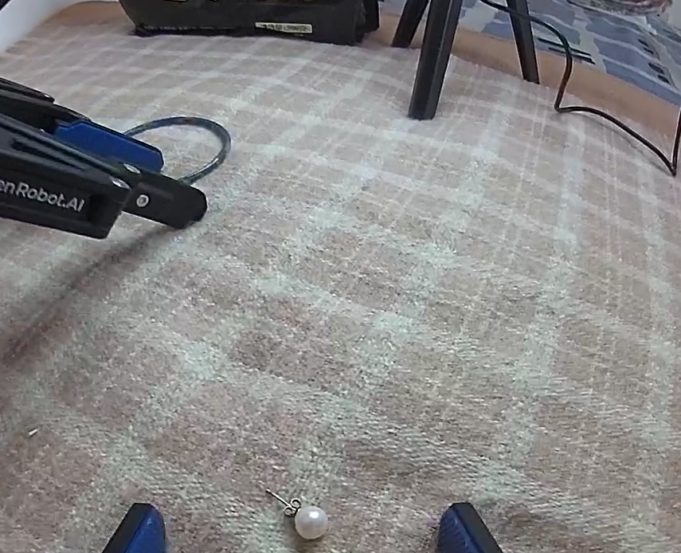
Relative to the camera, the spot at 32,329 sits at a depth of 15 cm.
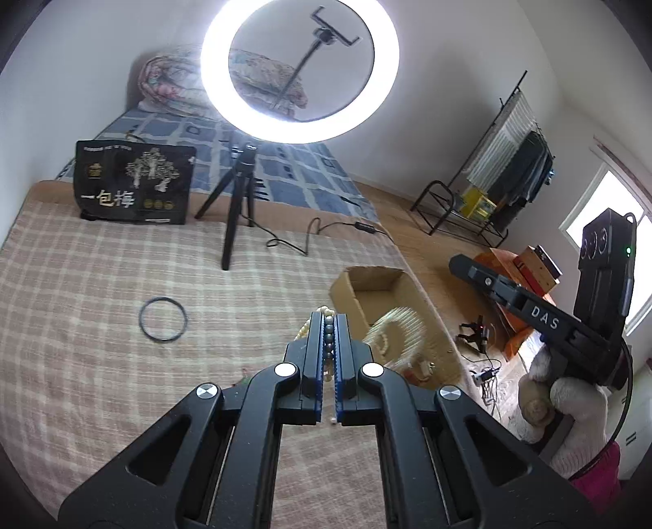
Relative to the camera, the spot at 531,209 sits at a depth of 231 cm.
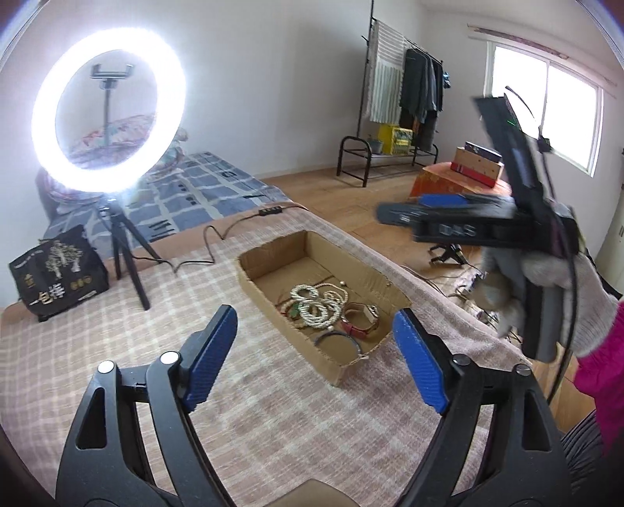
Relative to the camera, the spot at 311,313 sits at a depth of 38 cm.
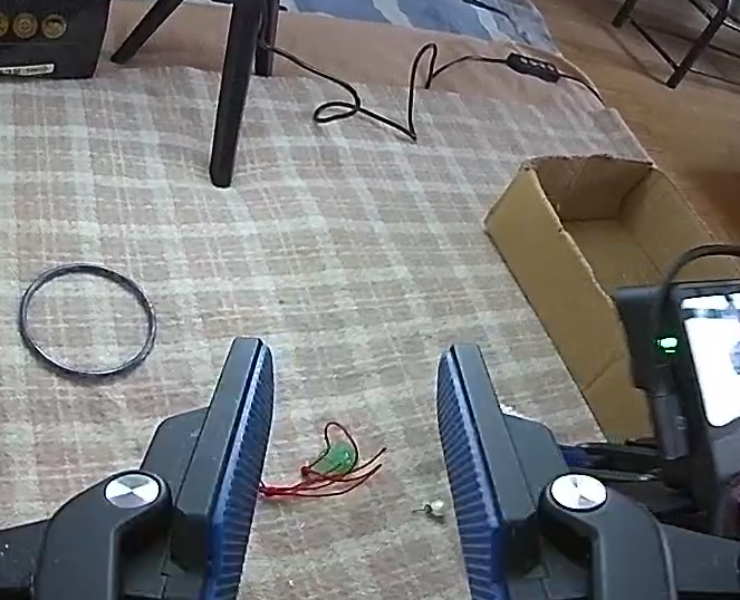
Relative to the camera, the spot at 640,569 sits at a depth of 7 cm.
